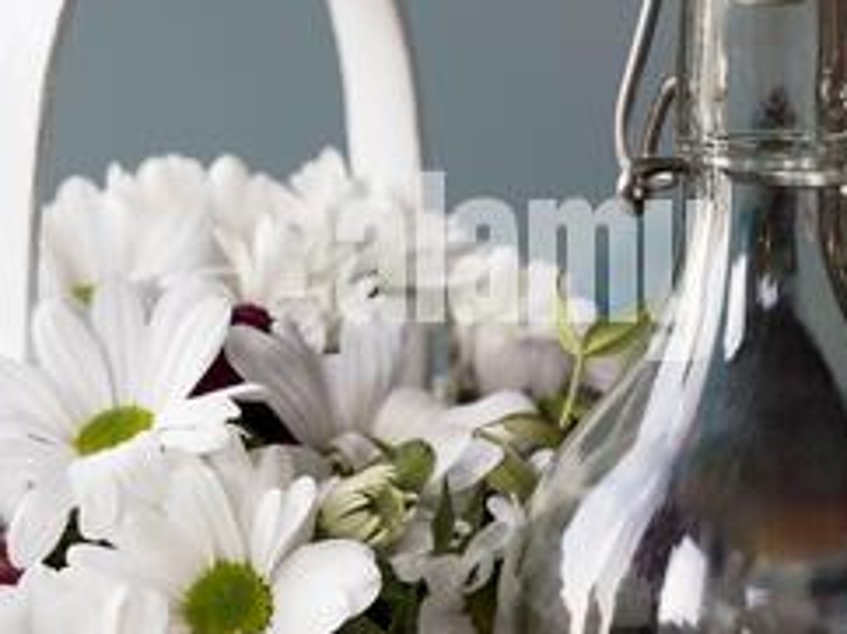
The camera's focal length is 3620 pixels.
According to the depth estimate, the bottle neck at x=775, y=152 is 61.4 cm from the camera.
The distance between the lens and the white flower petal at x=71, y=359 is 64.7 cm.
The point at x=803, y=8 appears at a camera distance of 60.5 cm.
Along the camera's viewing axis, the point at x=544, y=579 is 62.7 cm out.
